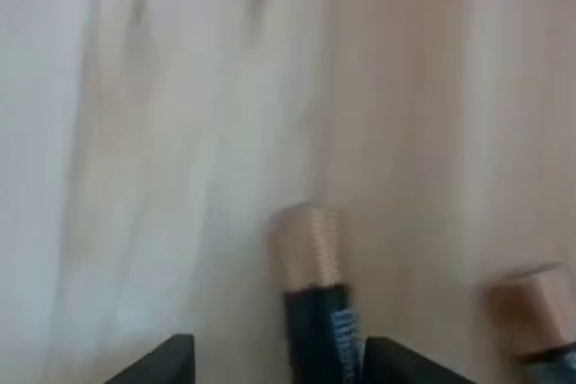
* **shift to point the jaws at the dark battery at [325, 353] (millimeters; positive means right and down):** (8, -4)
